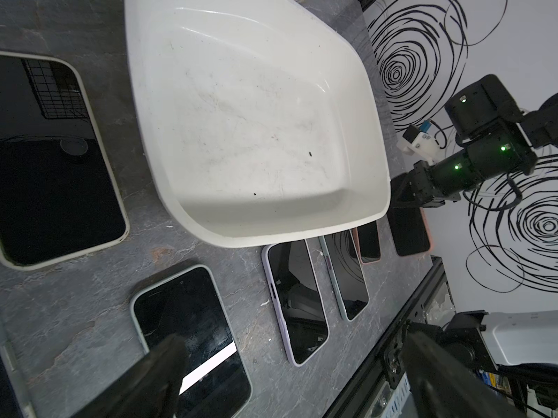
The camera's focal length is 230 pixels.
> Am I, at my fingertips, closer than 10cm to the slim rectangular phone at column 341, row 257?
No.
> Where's the black phone at column 32, row 147 relative to you, gripper frame, all three ways?
19.7cm left / 4.9cm up / 11.5cm forward.
